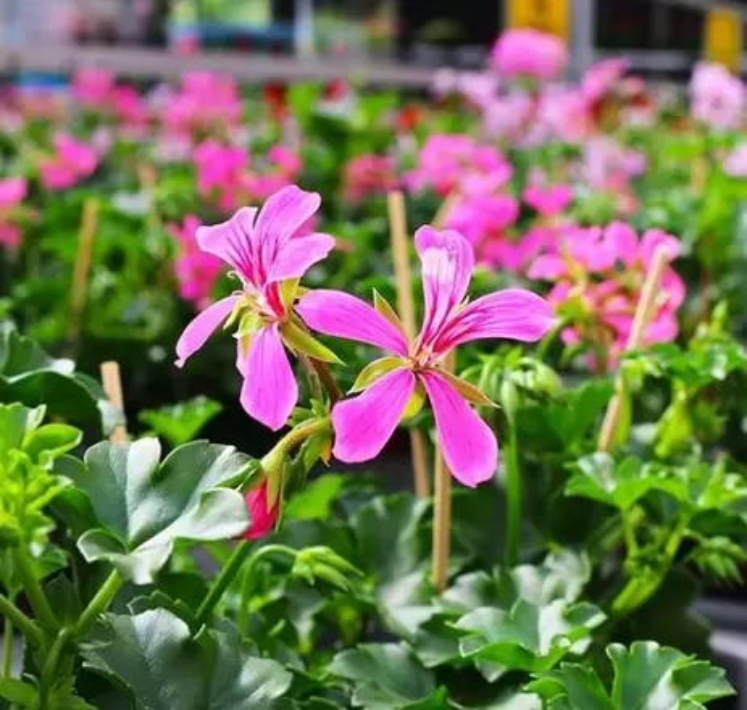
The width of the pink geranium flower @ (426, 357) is 4.6 cm.
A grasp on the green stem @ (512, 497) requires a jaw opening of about 0.3 cm.
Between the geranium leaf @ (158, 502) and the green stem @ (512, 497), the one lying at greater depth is the green stem.
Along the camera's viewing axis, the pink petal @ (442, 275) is 42.7 cm out.
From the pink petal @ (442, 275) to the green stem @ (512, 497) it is 15.8 cm.
